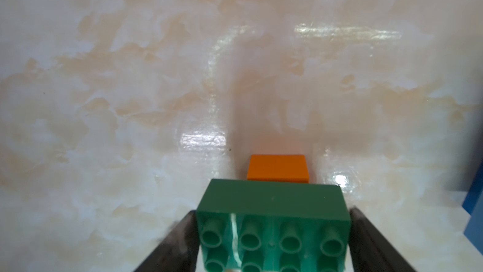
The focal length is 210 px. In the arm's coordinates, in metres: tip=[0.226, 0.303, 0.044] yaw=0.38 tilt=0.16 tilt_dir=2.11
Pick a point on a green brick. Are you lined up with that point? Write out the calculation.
Green brick: at (287, 231)
Spot straight below the gripper: (271, 224)
Gap right in the image ≈ 0.007 m
Gap up in the image ≈ 0.009 m (as if seen from straight overhead; perspective puts the point's pixel below the landing spot)
Image right, in the arm's axes = (cos(yaw), sin(yaw)) = (cos(0.38), sin(0.38)) = (0.929, 0.371)
Image up, in the arm's axes = (-sin(yaw), cos(yaw)) = (-0.371, 0.929)
Move = gap right · image right + gap up · image up = 0.007 · (0.929, 0.371) + 0.009 · (-0.371, 0.929) = (0.003, 0.011) m
New position = tip + move = (0.226, 0.303) + (0.003, 0.011) = (0.229, 0.314) m
Length of the move = √(0.003² + 0.011²) = 0.011 m
Lined up (within 0.02 m)? 0.011 < 0.02, so yes
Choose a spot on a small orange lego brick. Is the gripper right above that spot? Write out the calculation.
Small orange lego brick: at (271, 168)
Spot straight below the gripper: (271, 224)
Gap right in the image ≈ 0.000 m
Gap up in the image ≈ 0.013 m
Image right, in the arm's axes = (cos(yaw), sin(yaw)) = (cos(0.38), sin(0.38)) = (0.929, 0.371)
Image up, in the arm's axes = (-sin(yaw), cos(yaw)) = (-0.371, 0.929)
Move = gap right · image right + gap up · image up = 0.000 · (0.929, 0.371) + 0.013 · (-0.371, 0.929) = (-0.005, 0.012) m
New position = tip + move = (0.226, 0.303) + (-0.005, 0.012) = (0.221, 0.315) m
Length of the move = √((-0.005)² + 0.012²) = 0.013 m
Lined up (within 0.02 m)? 0.013 < 0.02, so yes
